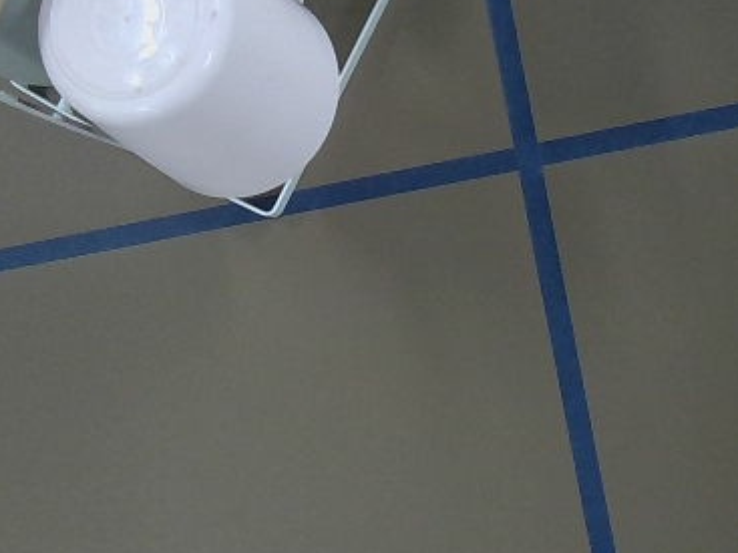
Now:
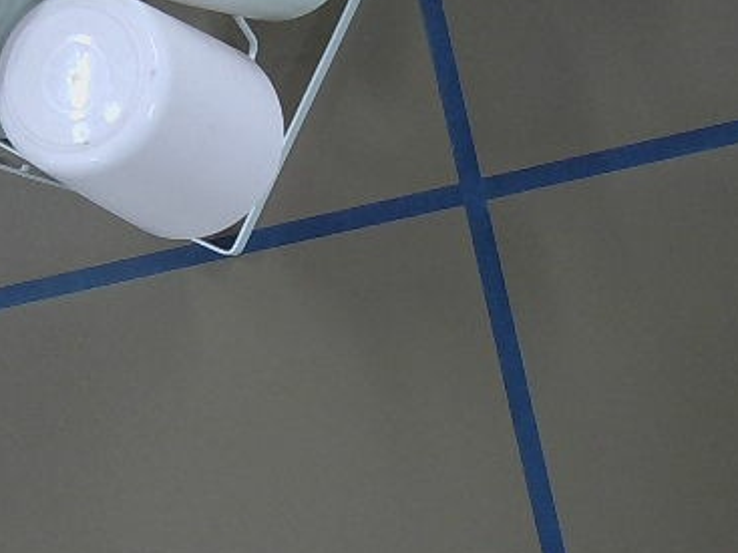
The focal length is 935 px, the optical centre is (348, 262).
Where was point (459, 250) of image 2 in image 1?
[511, 218]
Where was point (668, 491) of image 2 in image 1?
[722, 476]
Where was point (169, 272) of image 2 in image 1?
[204, 232]
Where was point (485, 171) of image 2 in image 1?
[541, 136]
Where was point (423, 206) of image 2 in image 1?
[474, 170]
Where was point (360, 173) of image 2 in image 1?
[409, 134]
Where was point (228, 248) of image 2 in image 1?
[267, 209]
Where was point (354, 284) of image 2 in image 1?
[399, 251]
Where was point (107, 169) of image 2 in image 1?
[158, 120]
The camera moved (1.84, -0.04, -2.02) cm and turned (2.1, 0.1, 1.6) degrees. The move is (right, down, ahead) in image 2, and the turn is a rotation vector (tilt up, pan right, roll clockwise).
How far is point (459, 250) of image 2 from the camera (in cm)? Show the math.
Match in image 1: (511, 218)
Lens distortion: small
With the camera's turn undone = (511, 218) rotated by (-2.1, -0.1, -1.6) degrees = (508, 248)
Parallax in x = 508 - 459 = 49 px
Pixels from centre = 508 - 348 = 160 px
Depth = (focal length × move right - pixels from centre × move ahead) / parallax = (935 × 1.84 - 160 × (-2.02)) / 49 = (1720.4 - (-323.2)) / 49 = 2043.6 / 49 = 41.7 cm
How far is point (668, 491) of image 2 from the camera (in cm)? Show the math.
Match in image 1: (722, 476)
Lens distortion: small
With the camera's turn undone = (722, 476) rotated by (-2.1, -0.1, -1.6) degrees = (730, 502)
Parallax in x = 730 - 668 = 62 px
Pixels from centre = 730 - 348 = 382 px
Depth = (focal length × move right - pixels from centre × move ahead) / parallax = (935 × 1.84 - 382 × (-2.02)) / 62 = (1720.4 - (-771.64)) / 62 = 2492.04 / 62 = 40.2 cm
